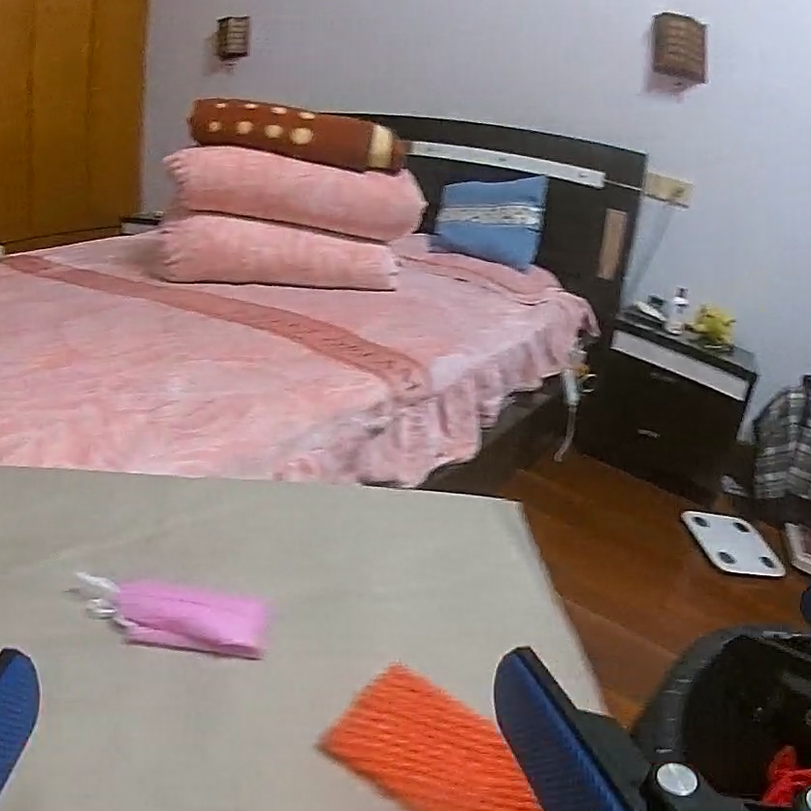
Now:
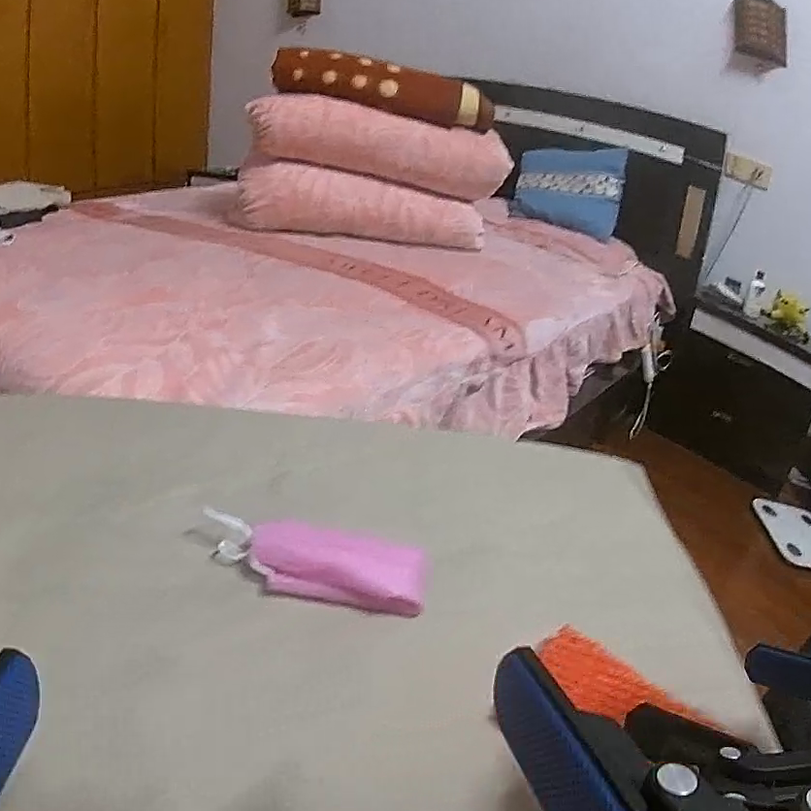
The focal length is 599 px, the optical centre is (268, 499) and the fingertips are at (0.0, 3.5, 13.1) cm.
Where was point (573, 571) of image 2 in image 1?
[419, 611]
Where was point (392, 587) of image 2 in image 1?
[233, 635]
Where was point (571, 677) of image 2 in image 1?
[397, 711]
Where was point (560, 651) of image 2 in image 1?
[387, 687]
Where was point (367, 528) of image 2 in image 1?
[222, 581]
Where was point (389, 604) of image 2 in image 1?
[232, 650]
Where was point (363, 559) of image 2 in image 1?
[210, 611]
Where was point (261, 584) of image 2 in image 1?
[126, 635]
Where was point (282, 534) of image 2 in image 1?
[143, 591]
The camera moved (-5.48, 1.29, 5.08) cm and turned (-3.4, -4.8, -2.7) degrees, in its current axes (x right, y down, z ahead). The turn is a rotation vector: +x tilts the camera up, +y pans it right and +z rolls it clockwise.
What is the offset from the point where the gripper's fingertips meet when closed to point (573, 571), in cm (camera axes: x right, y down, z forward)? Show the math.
Same point in image 1: (419, 611)
Lens distortion: too large to triangulate
Depth by eye ≈ 32.5 cm
Right of the camera ≈ 18.4 cm
Down from the camera ≈ 4.4 cm
From the fingertips = (right, down, depth) - fingertips = (18.4, 4.4, 32.5) - (0.0, 3.5, 13.1) = (18.4, 0.9, 19.4) cm
Between the fingers? no
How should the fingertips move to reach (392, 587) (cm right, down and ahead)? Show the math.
Same point in image 1: (233, 635)
Lens distortion: small
With the camera's turn undone = (233, 635) rotated by (3.4, 4.8, 2.7) degrees = (278, 597)
Shift in x = 278 - 392 = -114 px
Pixels from centre = 278 - 268 = 10 px
Depth = (focal length · move right - pixels from centre · move ahead) / shift = (599 · (-5.48) - 10 · 5.08) / (-114) = (-3282.52 - 50.8) / (-114) = -3333.32 / (-114) = 29.2 cm
Right of the camera ≈ 6.2 cm
Down from the camera ≈ 4.4 cm
From the fingertips = (right, down, depth) - fingertips = (6.2, 4.4, 29.2) - (0.0, 3.5, 13.1) = (6.2, 0.9, 16.1) cm
Between the fingers? no
